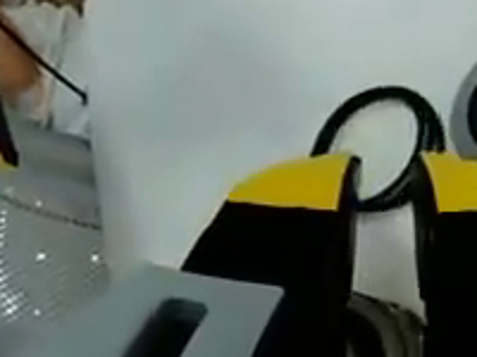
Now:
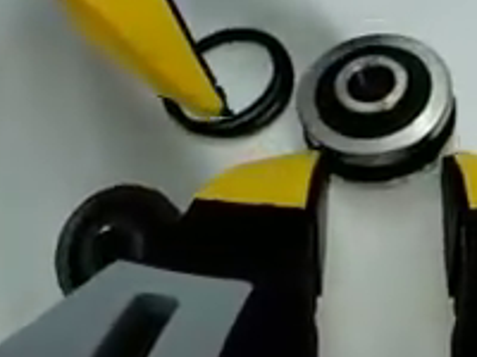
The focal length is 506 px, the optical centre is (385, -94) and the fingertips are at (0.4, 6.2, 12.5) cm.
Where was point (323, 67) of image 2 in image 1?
[467, 97]
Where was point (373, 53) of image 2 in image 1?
out of view
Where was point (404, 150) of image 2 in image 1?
out of view
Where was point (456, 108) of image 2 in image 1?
out of view
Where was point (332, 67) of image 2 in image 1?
out of view
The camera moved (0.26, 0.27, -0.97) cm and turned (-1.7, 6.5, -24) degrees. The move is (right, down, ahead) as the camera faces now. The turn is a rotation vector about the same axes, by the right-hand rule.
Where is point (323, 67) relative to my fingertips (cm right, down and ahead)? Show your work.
Same point in image 1: (467, 97)
Lens distortion: too large to triangulate
Depth by eye: about 13.7 cm
Right of the camera: about -1.8 cm
Down from the camera: about 4.6 cm
Offset = (right, down, depth) - fingertips = (-1.8, 4.6, 13.7) - (0.4, 6.2, 12.5) = (-2.2, -1.6, 1.2) cm
Between the fingers? maybe
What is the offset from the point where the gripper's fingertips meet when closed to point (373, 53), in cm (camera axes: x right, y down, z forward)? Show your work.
Same point in image 1: out of view, so can't triangulate
Depth by eye: about 13.8 cm
Right of the camera = (x - centre x) * depth / focal length = (373 - 385) * 13.8 / 506 = -0.3 cm
Down from the camera = (y - centre y) * depth / focal length = (53 - (-94)) * 13.8 / 506 = 4.0 cm
Offset = (right, down, depth) - fingertips = (-0.3, 4.0, 13.8) - (0.4, 6.2, 12.5) = (-0.7, -2.2, 1.3) cm
Between the fingers? no
